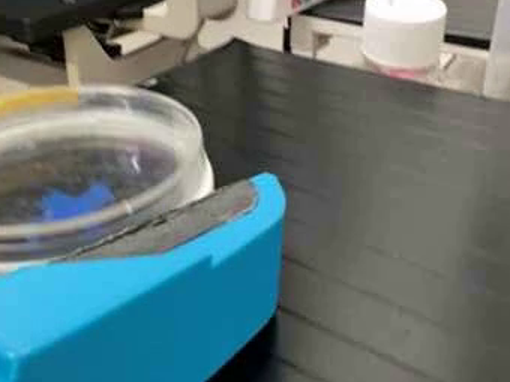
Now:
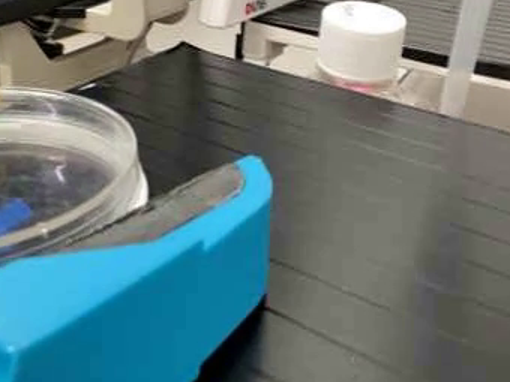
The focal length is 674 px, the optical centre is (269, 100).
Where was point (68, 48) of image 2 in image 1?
[126, 48]
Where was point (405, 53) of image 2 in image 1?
[447, 38]
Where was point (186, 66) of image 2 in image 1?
[238, 60]
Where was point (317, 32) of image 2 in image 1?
[361, 22]
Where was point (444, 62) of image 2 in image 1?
[486, 45]
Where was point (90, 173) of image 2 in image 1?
[161, 160]
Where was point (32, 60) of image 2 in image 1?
[96, 61]
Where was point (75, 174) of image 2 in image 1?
[148, 162]
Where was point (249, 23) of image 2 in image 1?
[296, 16]
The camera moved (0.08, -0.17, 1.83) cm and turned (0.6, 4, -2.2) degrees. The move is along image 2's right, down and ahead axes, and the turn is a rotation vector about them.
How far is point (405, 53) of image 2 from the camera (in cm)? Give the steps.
Same point in image 1: (447, 38)
Lens distortion: small
With the camera's turn undone = (447, 38) rotated by (-0.6, -4, 2.2) degrees = (399, 52)
Disparity in x = 399 − 405 = -6 px, too small to triangulate
Depth by eye ≈ 36.4 cm
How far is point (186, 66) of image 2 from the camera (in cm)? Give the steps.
Same point in image 1: (238, 60)
Lens distortion: small
With the camera's turn undone = (238, 60) rotated by (-0.6, -4, 2.2) degrees = (192, 65)
Disparity in x = 192 − 186 = 6 px, too small to triangulate
Depth by eye ≈ 32.8 cm
